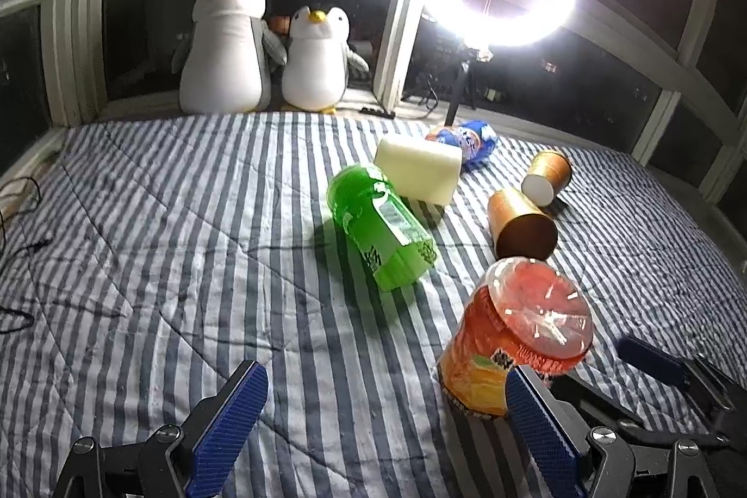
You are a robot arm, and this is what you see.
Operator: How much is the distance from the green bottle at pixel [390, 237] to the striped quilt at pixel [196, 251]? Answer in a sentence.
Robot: It's about 18.7 cm.
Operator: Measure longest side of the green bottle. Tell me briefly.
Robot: Roughly 12.7 cm.
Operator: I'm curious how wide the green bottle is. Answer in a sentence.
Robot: That'd be about 5.6 cm.
